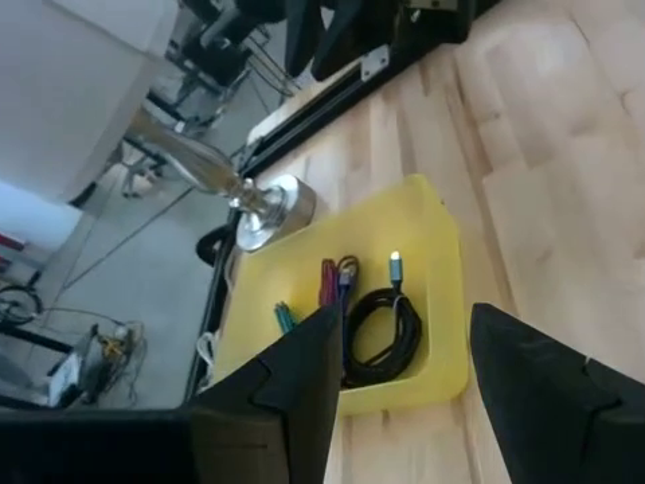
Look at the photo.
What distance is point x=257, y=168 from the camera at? It's roughly 888 mm from the lens.
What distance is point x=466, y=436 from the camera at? It's roughly 318 mm from the lens.
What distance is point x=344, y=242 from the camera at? It's roughly 482 mm from the lens.
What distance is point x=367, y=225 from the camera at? It's roughly 457 mm from the lens.
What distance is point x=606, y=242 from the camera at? It's roughly 325 mm from the lens.
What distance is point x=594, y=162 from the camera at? It's roughly 373 mm from the lens.
